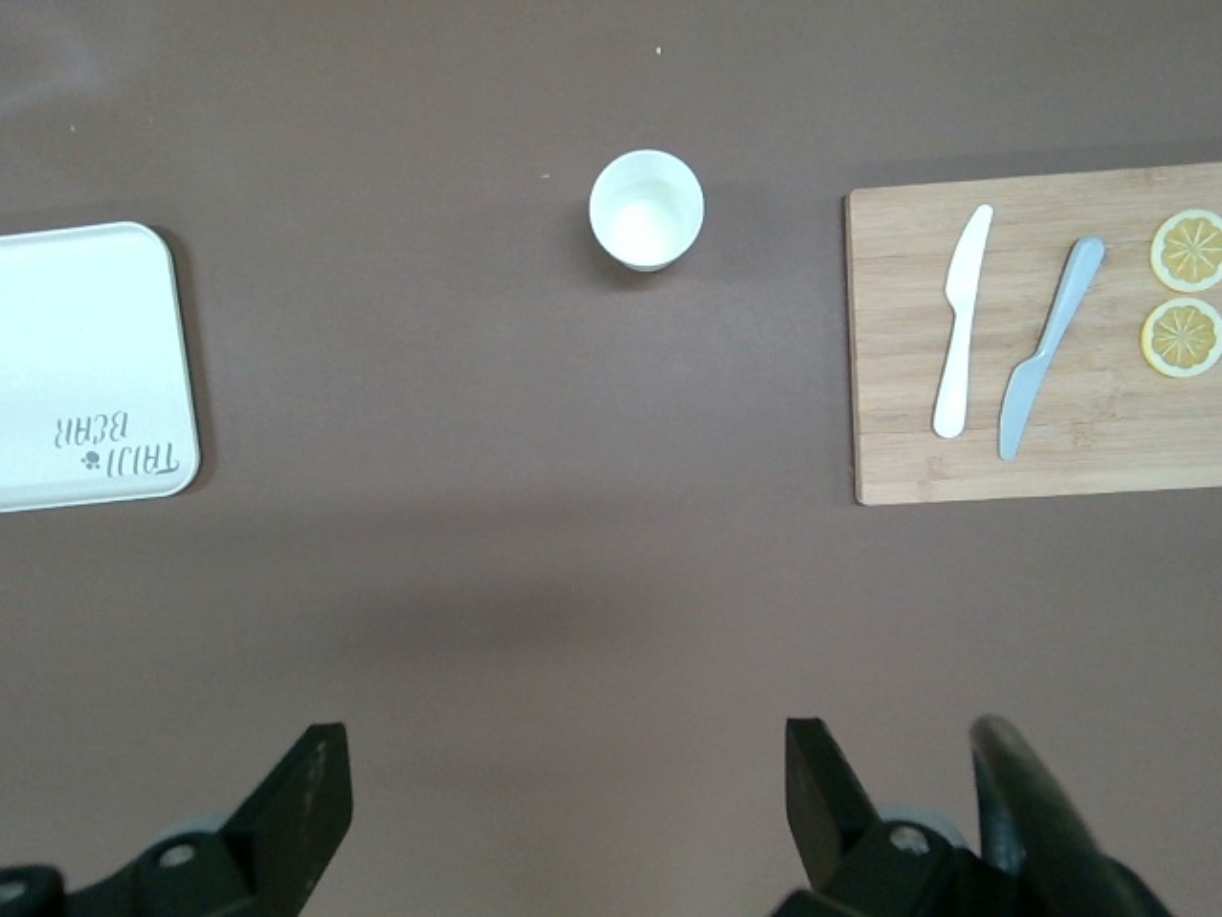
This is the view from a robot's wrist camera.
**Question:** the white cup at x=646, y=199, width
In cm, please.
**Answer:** Probably around 7.8 cm.

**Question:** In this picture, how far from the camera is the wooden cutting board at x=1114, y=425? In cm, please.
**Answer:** Depth: 55.5 cm.

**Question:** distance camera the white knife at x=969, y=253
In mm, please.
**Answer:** I'd say 550 mm.

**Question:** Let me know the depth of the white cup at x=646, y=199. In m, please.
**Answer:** Close to 0.526 m.

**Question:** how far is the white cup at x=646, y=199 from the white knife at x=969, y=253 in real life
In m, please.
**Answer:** Best guess: 0.246 m.

